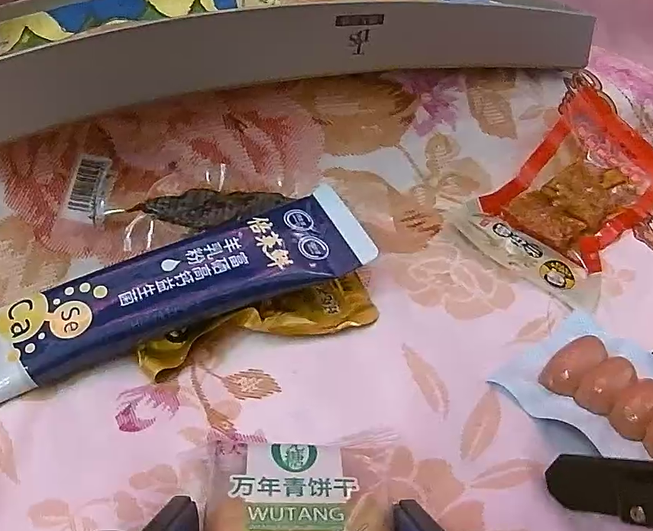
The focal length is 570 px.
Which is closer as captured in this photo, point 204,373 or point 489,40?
point 204,373

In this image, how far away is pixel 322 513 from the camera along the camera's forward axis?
12.4 centimetres

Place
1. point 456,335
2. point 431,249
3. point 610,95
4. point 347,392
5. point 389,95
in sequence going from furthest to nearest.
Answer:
point 610,95, point 389,95, point 431,249, point 456,335, point 347,392

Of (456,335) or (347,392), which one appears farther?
(456,335)

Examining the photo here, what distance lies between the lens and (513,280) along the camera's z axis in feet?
0.81

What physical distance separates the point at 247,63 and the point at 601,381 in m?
0.18

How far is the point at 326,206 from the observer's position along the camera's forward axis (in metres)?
0.23

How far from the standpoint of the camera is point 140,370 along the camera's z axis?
0.636 ft

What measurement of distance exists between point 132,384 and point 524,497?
0.449 ft

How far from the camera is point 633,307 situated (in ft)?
0.79

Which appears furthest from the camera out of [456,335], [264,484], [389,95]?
[389,95]

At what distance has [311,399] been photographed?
0.616 feet

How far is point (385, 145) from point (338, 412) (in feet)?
0.49

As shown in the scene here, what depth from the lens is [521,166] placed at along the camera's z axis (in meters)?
0.30

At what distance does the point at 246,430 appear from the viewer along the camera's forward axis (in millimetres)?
177

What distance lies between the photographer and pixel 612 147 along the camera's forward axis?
309 millimetres

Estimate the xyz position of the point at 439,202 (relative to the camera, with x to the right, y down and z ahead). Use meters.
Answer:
(0.056, -0.032, 0.281)

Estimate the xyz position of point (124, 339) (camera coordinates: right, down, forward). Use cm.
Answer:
(-7.1, 2.5, 19.1)

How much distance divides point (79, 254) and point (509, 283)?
186 mm

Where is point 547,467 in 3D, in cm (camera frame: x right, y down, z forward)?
(7.3, 6.3, 16.7)

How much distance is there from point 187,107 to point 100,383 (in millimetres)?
132

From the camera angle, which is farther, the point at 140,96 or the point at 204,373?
the point at 140,96

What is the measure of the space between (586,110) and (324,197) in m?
0.19
